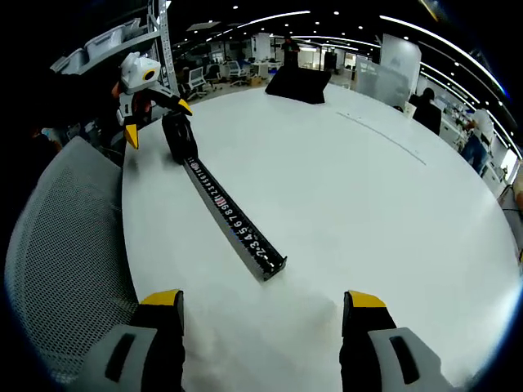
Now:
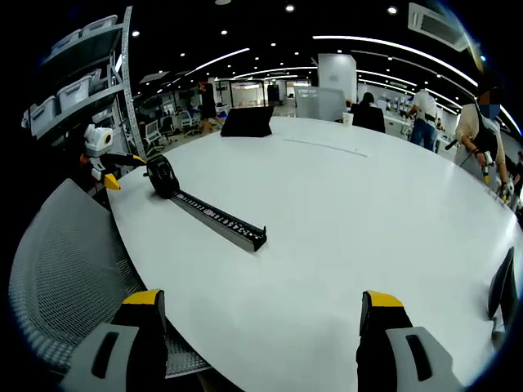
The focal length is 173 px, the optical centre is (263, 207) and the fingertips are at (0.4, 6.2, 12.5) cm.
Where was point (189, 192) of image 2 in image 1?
[207, 162]
